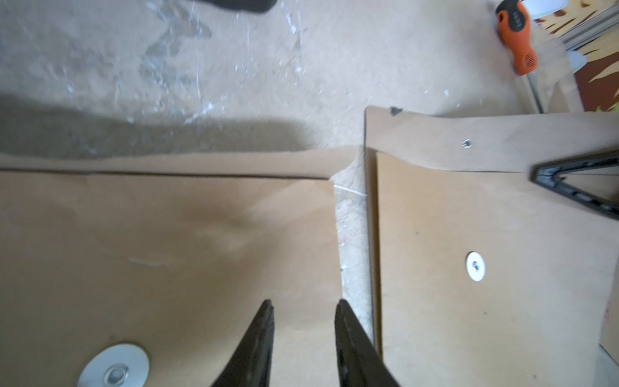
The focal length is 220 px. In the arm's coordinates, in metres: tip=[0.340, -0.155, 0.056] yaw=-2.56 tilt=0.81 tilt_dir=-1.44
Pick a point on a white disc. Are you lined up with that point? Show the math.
White disc: pixel (119, 367)
Spot straight below the gripper: (279, 295)
Gap right in the picture ≈ -0.073 m
Gap up in the picture ≈ -0.022 m
Picture right, in the arm's axes = (cos(yaw), sin(yaw)) = (cos(-2.56), sin(-2.56)) = (-0.836, -0.549)
Picture up, in the arm's axes = (-sin(yaw), cos(yaw)) = (0.549, -0.836)
Move = gap right · picture right + gap up · picture up = -0.073 · (-0.836, -0.549) + (-0.022) · (0.549, -0.836) = (0.049, 0.058) m
Target = tip + move = (0.340, -0.155) + (0.049, 0.058) = (0.389, -0.097) m
Length of the move = √(0.049² + 0.058²) = 0.076 m
Lined up (within 0.02 m)? 0.076 ≥ 0.02, so no
